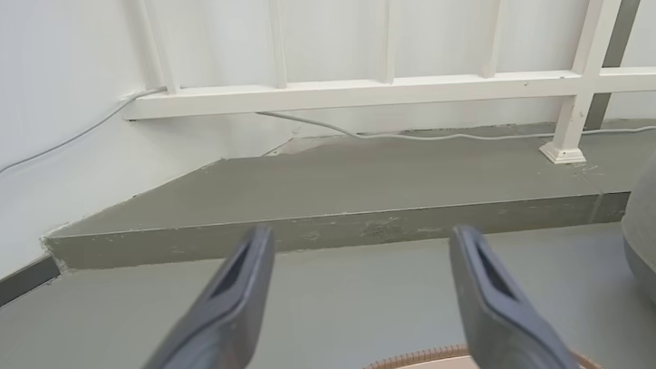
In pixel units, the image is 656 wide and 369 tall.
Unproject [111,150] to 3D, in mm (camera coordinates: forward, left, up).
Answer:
(811, 387, 60)

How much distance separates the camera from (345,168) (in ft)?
3.139

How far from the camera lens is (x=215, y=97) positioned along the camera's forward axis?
0.810 meters

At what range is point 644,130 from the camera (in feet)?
3.525

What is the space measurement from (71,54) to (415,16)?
685 millimetres

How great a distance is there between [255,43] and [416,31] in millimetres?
366

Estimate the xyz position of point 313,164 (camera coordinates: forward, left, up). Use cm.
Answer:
(97.7, 3.2, 4.3)

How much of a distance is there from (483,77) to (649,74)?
346mm

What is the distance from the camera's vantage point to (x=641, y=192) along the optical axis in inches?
24.82

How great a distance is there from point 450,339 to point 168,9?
28.66 inches

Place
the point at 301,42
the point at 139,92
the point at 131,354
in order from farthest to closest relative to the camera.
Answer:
the point at 301,42
the point at 139,92
the point at 131,354

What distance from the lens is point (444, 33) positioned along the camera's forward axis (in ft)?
3.379

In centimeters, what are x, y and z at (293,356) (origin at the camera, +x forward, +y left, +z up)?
(63.4, 5.1, -25.2)

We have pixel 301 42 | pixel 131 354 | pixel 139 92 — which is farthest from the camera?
pixel 301 42

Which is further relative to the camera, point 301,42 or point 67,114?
point 301,42

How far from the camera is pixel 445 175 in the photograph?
913mm

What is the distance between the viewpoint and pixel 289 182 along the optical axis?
2.989ft

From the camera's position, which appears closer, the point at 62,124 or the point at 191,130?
the point at 62,124

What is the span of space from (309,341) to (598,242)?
0.580 m

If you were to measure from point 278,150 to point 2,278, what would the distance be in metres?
0.581

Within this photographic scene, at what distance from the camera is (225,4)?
87.7 cm

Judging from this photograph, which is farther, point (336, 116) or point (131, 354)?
point (336, 116)

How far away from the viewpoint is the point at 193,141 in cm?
94.3
